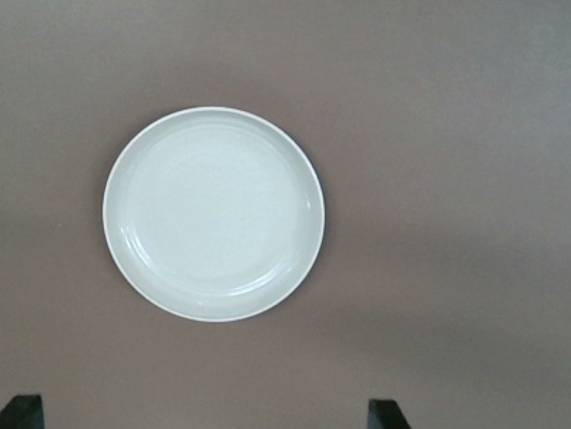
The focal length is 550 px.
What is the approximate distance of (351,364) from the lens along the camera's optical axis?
0.56m

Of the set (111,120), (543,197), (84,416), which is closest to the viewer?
(111,120)

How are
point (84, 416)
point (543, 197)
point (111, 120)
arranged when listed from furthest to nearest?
point (84, 416) → point (543, 197) → point (111, 120)

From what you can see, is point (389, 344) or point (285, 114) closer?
point (285, 114)

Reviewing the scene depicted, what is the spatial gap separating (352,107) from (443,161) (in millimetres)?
97

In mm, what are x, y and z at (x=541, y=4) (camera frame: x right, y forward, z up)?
(218, 481, 179)

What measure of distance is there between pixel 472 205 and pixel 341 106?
0.505 ft

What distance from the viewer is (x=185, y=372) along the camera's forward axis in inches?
21.75

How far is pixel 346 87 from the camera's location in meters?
0.49

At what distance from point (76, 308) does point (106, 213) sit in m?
0.12

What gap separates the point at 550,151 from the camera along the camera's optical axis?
0.51 metres

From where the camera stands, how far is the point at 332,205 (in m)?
0.52

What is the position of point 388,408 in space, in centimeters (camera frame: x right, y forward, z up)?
(2.5, 14.0, -4.8)

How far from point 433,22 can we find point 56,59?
332 millimetres

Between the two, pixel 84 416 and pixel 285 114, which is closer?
pixel 285 114

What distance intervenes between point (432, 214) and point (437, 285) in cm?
7.1

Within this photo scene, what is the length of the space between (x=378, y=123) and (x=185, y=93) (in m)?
0.17

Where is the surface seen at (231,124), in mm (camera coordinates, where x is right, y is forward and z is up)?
(-48, 484, 79)

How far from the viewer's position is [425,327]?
1.801 feet

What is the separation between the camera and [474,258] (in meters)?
0.53

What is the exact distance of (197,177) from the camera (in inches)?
19.76

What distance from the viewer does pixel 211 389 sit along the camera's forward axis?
1.830 ft
